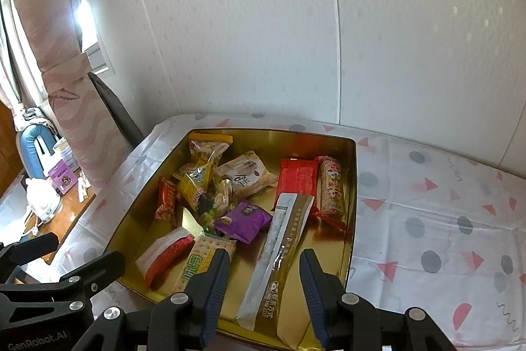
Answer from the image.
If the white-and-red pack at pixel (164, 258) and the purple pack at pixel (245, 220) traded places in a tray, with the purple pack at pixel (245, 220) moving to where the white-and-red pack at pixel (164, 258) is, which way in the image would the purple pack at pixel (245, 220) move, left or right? Left.
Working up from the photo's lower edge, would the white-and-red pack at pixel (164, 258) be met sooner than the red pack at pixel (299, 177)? Yes.
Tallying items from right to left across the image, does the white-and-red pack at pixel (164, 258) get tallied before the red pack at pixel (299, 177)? No.
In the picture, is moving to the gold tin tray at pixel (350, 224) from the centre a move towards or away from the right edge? Towards.
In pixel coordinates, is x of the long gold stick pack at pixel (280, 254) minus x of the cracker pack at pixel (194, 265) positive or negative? Positive.
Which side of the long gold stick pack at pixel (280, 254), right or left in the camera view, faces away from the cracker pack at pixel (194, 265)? Right.
